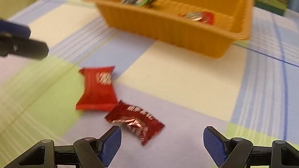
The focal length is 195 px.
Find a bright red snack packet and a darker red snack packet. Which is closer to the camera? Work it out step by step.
Bright red snack packet: pixel (98, 88), depth ≈ 21.5 cm
Darker red snack packet: pixel (136, 123), depth ≈ 18.6 cm
Compare the depths: 18.6 < 21.5
Closer to the camera: darker red snack packet
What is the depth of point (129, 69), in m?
0.26
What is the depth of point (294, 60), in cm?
30.6
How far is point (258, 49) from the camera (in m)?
0.32
